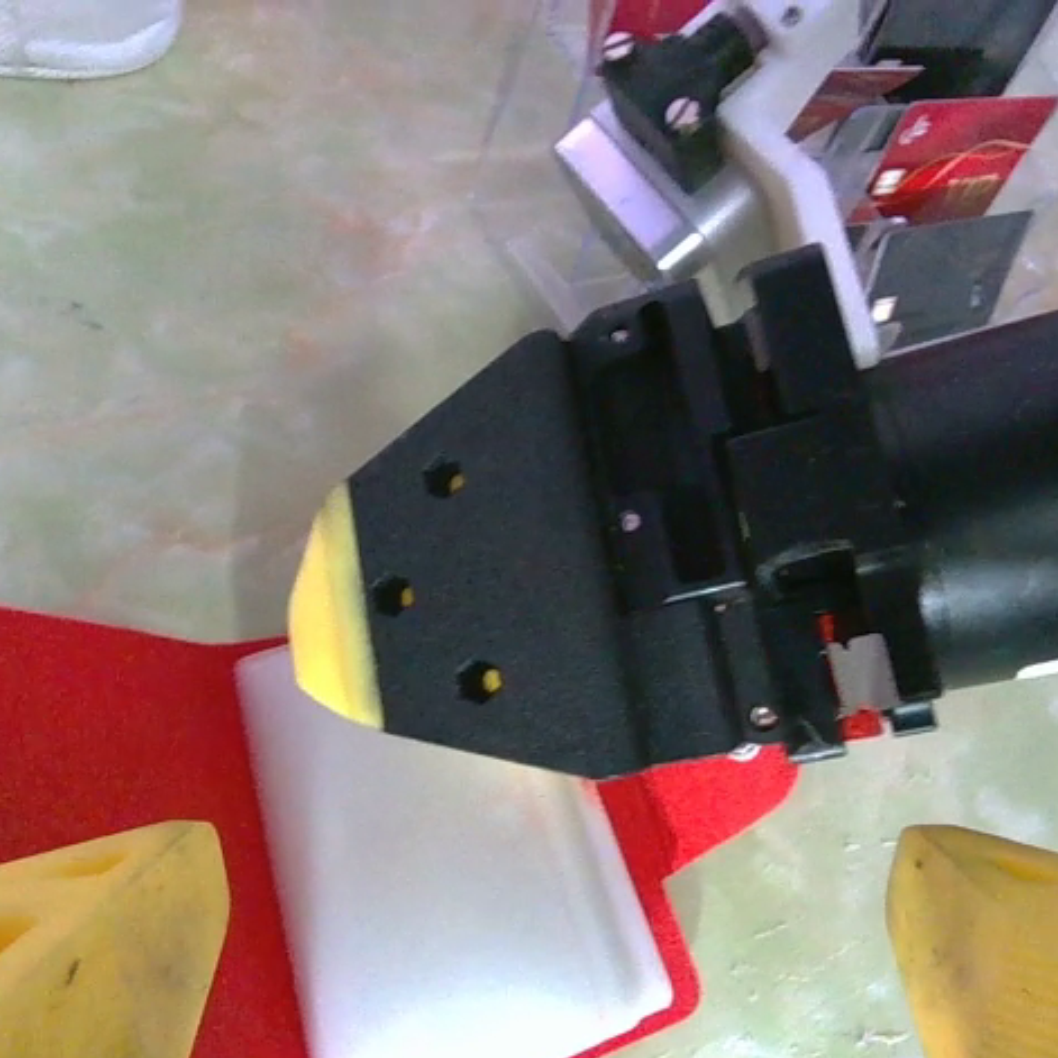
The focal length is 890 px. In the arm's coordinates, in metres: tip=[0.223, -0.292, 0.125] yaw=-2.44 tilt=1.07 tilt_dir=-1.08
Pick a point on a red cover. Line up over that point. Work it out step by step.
Red cover: pixel (59, 731)
Going straight down, the gripper lands at: (370, 917)
Gap right in the image ~ -0.067 m
Gap up in the image ~ 0.032 m
Image right, in the arm's axes = (cos(yaw), sin(yaw)) = (cos(-2.44), sin(-2.44)) = (-0.764, -0.645)
Image up, in the arm's axes = (-sin(yaw), cos(yaw)) = (0.645, -0.764)
Move = gap right * image right + gap up * image up = -0.067 * (-0.764, -0.645) + 0.032 * (0.645, -0.764) = (0.072, 0.019) m
New position = tip + move = (0.223, -0.292) + (0.072, 0.019) = (0.295, -0.273) m
Distance to move = sqrt(0.072**2 + 0.019**2) = 0.074 m
Lined up before moving (within 0.02 m)? 0.074 >= 0.02, so no
